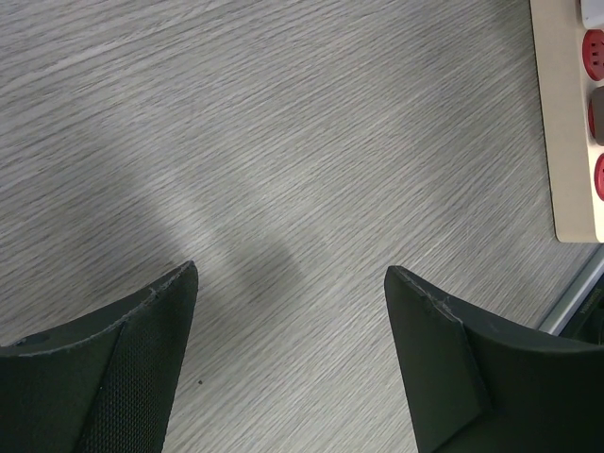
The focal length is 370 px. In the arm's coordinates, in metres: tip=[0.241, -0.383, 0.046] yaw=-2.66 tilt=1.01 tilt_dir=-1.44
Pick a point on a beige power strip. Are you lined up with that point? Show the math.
Beige power strip: at (567, 87)
Going straight down, the gripper lands at: (264, 269)
Gap right in the image ~ 0.228 m
Gap up in the image ~ 0.126 m
Image right, in the arm's axes = (cos(yaw), sin(yaw)) = (cos(-2.66), sin(-2.66)) = (-0.886, -0.463)
Image up, in the arm's axes = (-sin(yaw), cos(yaw)) = (0.463, -0.886)
Move = gap right * image right + gap up * image up = 0.228 * (-0.886, -0.463) + 0.126 * (0.463, -0.886) = (-0.144, -0.217) m
New position = tip + move = (0.241, -0.383) + (-0.144, -0.217) = (0.097, -0.600) m
Distance to move = sqrt((-0.144)**2 + (-0.217)**2) = 0.260 m
Lined up (within 0.02 m)? 0.260 >= 0.02, so no
